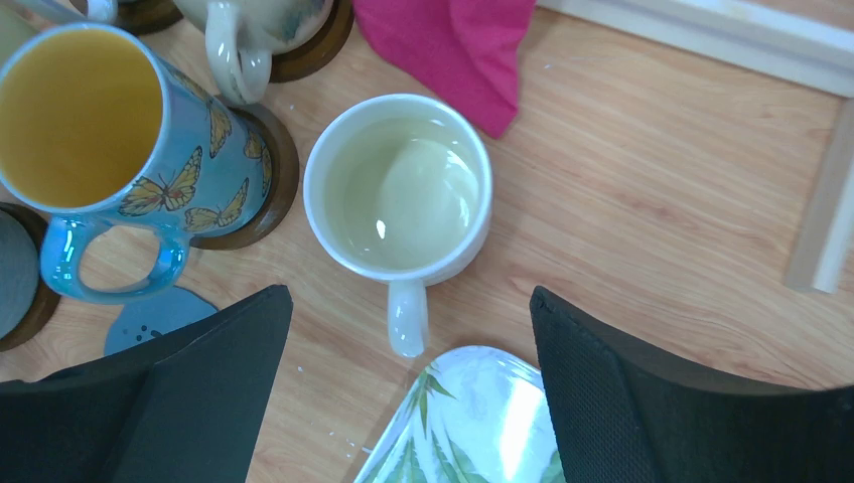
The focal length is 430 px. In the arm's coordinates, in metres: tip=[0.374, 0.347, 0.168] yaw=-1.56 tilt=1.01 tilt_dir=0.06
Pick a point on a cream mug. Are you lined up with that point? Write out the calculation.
Cream mug: at (408, 192)
Going straight down, the gripper lands at: (421, 297)
Error right in the image ≈ -0.015 m
Error up in the image ≈ 0.070 m
Image right, in the arm's axes = (cos(yaw), sin(yaw)) = (cos(-1.56), sin(-1.56)) = (0.011, -1.000)
Image up, in the arm's axes = (-sin(yaw), cos(yaw)) = (1.000, 0.011)
Move = error right × image right + error up × image up = -0.015 × (0.011, -1.000) + 0.070 × (1.000, 0.011) = (0.070, 0.016) m
Goal = tip + move = (0.374, 0.347) + (0.070, 0.016) = (0.444, 0.363) m
Distance to move = √(0.070² + 0.016²) = 0.072 m
Lined up (within 0.02 m)? 0.072 ≥ 0.02, so no
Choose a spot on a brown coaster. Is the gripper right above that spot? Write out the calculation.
Brown coaster: at (272, 192)
Going straight down, the gripper lands at: (421, 297)
Error right in the image ≈ -0.107 m
Error up in the image ≈ 0.070 m
Image right, in the arm's axes = (cos(yaw), sin(yaw)) = (cos(-1.56), sin(-1.56)) = (0.011, -1.000)
Image up, in the arm's axes = (-sin(yaw), cos(yaw)) = (1.000, 0.011)
Move = error right × image right + error up × image up = -0.107 × (0.011, -1.000) + 0.070 × (1.000, 0.011) = (0.069, 0.108) m
Goal = tip + move = (0.374, 0.347) + (0.069, 0.108) = (0.443, 0.455) m
Distance to move = √(0.069² + 0.108²) = 0.128 m
Lined up (within 0.02 m)? 0.128 ≥ 0.02, so no
